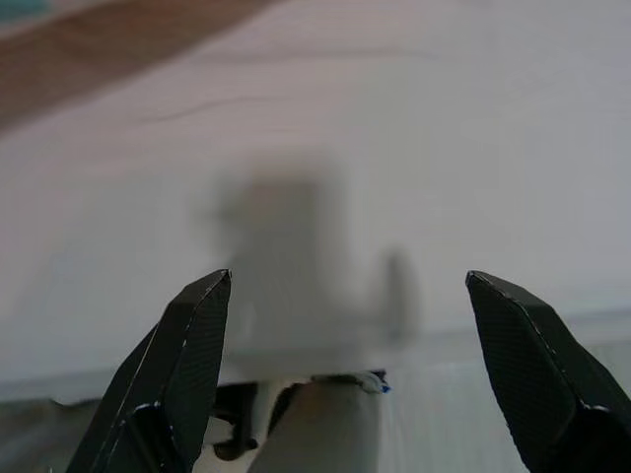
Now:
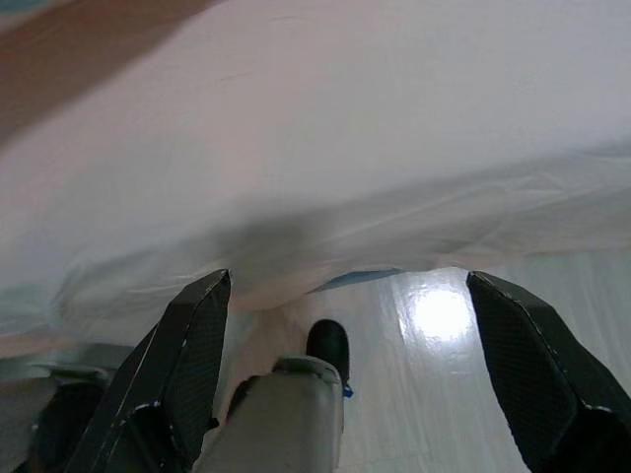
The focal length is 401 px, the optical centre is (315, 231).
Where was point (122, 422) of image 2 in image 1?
on the gripper
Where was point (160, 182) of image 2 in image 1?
hidden
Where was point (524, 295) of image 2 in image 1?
on the gripper
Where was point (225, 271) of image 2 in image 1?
on the gripper
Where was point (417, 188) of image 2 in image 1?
hidden
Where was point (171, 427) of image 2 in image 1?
on the gripper
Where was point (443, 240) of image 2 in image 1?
hidden
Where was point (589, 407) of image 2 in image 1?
on the gripper
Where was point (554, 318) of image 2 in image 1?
on the gripper
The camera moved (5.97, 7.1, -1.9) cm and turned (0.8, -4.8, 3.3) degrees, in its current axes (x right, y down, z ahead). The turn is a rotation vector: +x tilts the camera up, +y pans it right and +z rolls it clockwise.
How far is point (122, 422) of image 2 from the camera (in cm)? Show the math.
Same point in image 1: it moves with the camera, so can't triangulate
Depth by eye ≈ 6.4 cm
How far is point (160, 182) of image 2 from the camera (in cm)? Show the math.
Same point in image 1: hidden, so can't triangulate
Depth by eye ≈ 23.5 cm
